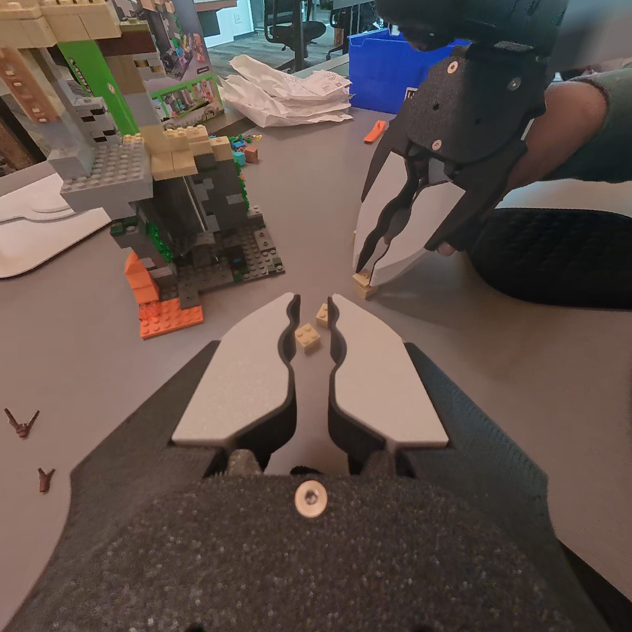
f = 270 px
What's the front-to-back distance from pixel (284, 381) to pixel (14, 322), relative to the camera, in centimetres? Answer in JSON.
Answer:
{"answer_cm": 14.5}
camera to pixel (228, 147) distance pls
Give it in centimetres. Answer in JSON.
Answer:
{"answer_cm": 23.1}
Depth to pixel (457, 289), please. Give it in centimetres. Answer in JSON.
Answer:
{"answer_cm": 24.4}
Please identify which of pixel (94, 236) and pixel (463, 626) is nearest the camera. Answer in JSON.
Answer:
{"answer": "pixel (463, 626)"}
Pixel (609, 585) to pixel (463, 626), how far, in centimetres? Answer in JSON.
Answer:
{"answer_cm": 16.1}
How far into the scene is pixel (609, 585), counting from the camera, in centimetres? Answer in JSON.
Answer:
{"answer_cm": 12.0}
